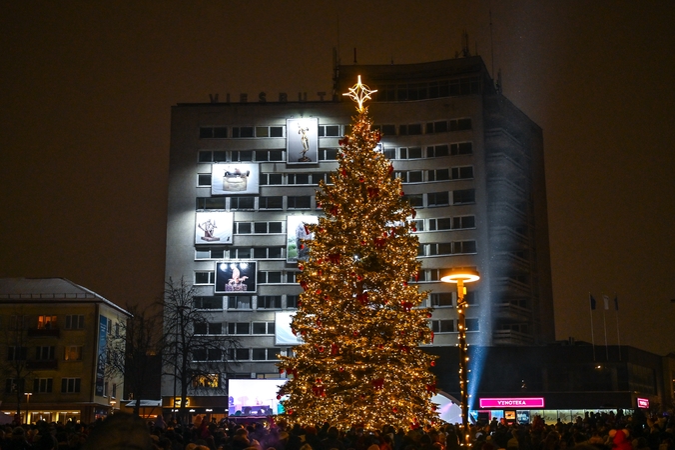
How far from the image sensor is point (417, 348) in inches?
1195

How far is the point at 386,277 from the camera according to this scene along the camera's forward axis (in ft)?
96.5

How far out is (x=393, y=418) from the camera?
28.8m

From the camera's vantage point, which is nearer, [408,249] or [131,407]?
[408,249]

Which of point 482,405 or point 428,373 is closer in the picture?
point 428,373

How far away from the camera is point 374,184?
30.4m

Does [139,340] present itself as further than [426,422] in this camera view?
Yes

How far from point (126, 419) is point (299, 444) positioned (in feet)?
54.6

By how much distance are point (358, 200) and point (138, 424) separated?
87.7 ft

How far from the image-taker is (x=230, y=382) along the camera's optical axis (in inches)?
2586

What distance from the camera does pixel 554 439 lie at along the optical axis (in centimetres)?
1784

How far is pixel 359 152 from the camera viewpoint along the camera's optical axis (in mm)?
31016

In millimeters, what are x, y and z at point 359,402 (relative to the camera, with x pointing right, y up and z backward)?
(733, -5779, -29188)

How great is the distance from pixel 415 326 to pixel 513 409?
158ft

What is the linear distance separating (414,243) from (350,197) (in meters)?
2.66

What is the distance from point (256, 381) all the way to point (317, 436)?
45.7 meters

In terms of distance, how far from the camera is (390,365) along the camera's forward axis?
29000mm

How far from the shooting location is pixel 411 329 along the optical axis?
29.5 meters

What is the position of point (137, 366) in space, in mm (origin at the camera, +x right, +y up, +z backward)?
(-17263, -12183, -77188)

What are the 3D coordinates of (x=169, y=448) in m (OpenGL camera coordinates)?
(-2.95, -3.91, -15.70)

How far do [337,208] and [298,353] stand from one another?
5046mm
